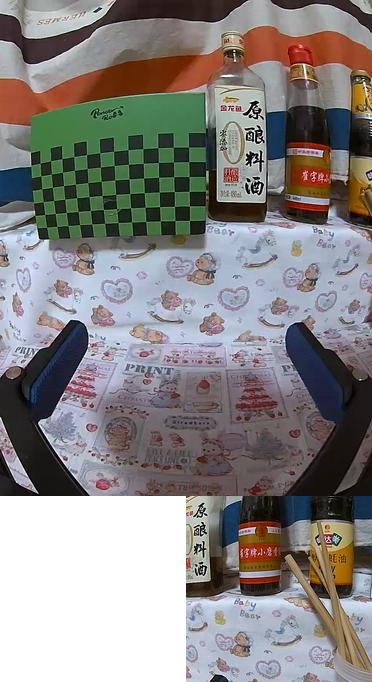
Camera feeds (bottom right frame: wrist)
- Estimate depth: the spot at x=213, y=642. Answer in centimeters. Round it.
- 26 cm
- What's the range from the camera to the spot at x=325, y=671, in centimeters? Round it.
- 24 cm
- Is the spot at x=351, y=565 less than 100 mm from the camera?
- No
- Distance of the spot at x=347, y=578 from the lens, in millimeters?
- 238 mm
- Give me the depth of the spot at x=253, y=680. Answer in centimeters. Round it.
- 26 cm
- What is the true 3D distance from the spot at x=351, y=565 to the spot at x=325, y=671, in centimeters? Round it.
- 15 cm
